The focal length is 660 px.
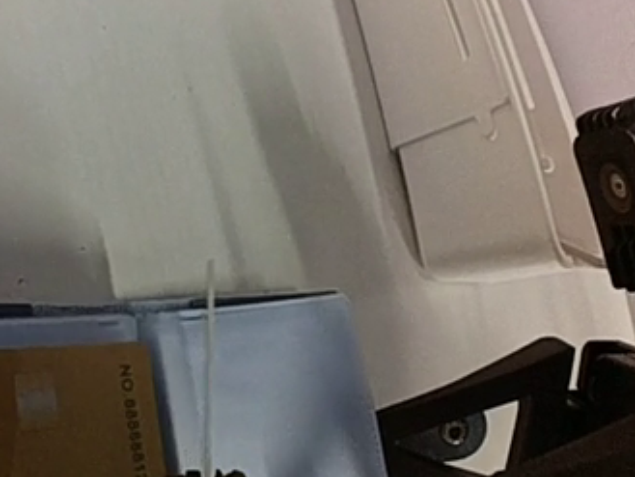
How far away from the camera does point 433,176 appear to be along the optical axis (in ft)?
0.90

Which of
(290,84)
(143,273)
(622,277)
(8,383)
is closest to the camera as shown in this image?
(8,383)

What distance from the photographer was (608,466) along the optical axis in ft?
0.44

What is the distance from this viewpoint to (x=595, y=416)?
0.20 metres

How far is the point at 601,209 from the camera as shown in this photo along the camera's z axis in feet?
0.63

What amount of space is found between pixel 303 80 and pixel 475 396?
5.13 inches

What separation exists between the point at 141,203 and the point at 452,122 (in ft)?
0.49

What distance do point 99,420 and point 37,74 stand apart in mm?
84

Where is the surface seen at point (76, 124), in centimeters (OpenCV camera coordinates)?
(-5.9, -2.8, 15.3)

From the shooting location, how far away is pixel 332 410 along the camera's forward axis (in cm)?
16.8

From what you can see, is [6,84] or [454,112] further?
[454,112]

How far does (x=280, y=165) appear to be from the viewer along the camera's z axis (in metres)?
0.22

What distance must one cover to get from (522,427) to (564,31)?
2.057 feet

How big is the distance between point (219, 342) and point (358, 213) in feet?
0.37

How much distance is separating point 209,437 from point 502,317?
238 millimetres

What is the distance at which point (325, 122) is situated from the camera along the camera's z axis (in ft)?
0.82

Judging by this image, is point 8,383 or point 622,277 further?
point 622,277

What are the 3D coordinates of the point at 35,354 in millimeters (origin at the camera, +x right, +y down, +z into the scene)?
(-52, 23, 114)

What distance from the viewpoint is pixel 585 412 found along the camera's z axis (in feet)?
0.68

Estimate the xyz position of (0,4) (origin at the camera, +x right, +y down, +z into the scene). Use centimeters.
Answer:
(-7.7, -5.7, 14.1)

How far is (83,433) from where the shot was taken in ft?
0.39

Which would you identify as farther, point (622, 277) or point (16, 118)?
point (622, 277)

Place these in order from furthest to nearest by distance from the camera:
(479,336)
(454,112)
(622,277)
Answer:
(479,336) → (454,112) → (622,277)
